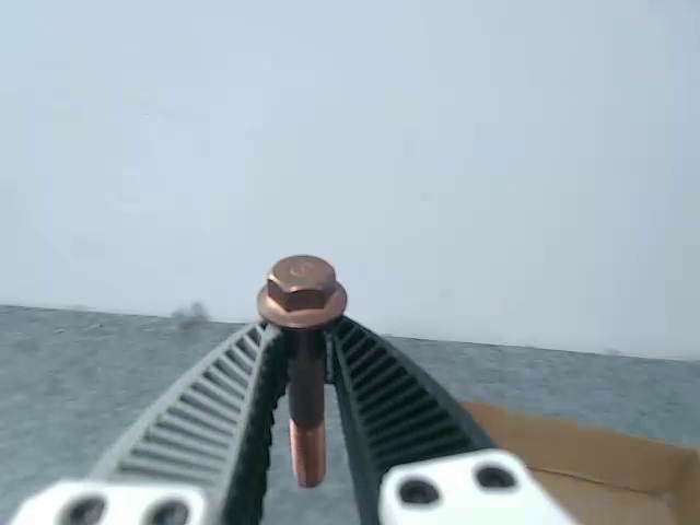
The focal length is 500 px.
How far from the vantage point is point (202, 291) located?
397 millimetres

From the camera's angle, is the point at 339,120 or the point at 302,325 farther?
the point at 339,120

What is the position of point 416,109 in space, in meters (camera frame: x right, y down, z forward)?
(0.050, -0.102, 0.337)

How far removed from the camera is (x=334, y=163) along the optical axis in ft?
1.17

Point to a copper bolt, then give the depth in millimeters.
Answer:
(303, 362), 120 millimeters

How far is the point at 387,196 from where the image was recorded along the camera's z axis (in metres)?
0.37

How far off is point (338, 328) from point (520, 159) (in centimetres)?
28.3

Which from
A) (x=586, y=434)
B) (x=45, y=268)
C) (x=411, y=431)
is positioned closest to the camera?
(x=411, y=431)

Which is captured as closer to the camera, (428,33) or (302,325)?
(302,325)

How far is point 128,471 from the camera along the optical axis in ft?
0.24

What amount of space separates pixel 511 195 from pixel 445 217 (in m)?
0.05

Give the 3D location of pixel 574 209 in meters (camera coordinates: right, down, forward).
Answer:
(0.173, -0.038, 0.372)

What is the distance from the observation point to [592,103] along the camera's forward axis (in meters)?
0.33

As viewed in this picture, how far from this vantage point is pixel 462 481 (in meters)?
0.07

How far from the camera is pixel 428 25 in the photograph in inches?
12.23

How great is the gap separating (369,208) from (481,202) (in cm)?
8.3

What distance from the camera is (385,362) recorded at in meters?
0.10

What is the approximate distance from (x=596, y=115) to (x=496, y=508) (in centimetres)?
33.9
